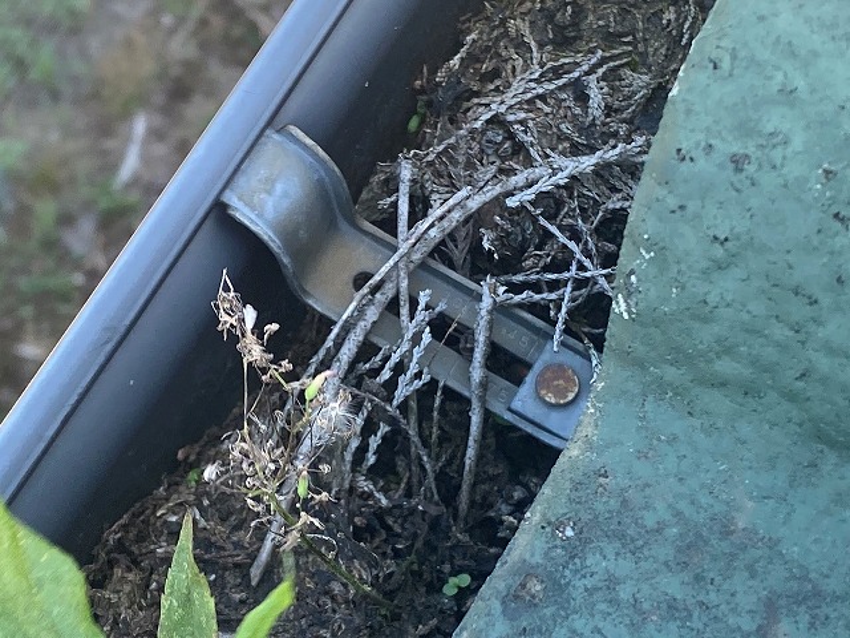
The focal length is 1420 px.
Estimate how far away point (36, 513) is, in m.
0.364
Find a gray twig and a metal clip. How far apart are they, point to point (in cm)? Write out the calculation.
Gray twig: at (476, 394), depth ≈ 39.0 cm
Metal clip: at (355, 249), depth ≈ 40.7 cm
Gap in the image plane ≈ 5.3 cm
Depth gap = 40.7 − 39.0 = 1.7 cm
Total distance = √(gap in the image plane² + depth gap²) = √(5.3² + 1.7²) = 5.6 cm
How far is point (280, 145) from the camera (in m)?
0.383
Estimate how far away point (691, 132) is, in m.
0.313
